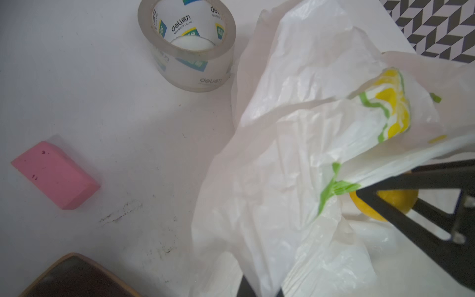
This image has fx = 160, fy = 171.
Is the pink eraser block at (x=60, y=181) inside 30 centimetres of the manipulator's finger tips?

yes

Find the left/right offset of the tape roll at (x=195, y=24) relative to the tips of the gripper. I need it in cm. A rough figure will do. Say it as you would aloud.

left seven centimetres

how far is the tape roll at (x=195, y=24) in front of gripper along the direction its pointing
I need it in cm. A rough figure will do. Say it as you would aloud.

twenty-one centimetres

